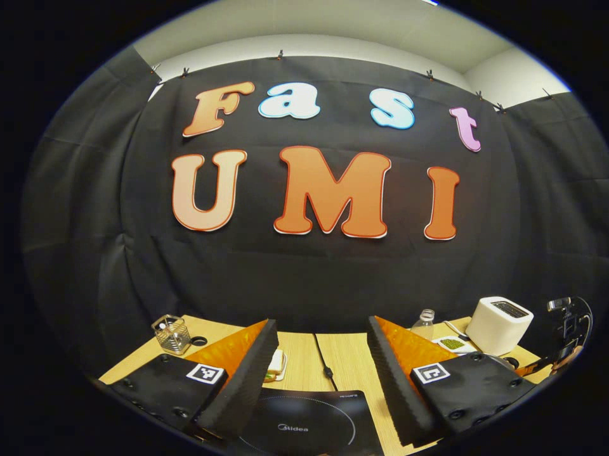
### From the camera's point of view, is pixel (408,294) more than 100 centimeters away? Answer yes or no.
No.

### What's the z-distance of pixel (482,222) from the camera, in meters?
Approximately 0.545 meters.

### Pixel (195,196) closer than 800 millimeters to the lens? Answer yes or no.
Yes.

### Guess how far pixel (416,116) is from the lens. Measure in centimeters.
About 58.1 centimeters from the camera.

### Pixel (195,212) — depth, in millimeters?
577 millimeters.

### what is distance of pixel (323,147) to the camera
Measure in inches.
Maybe 22.8 inches.

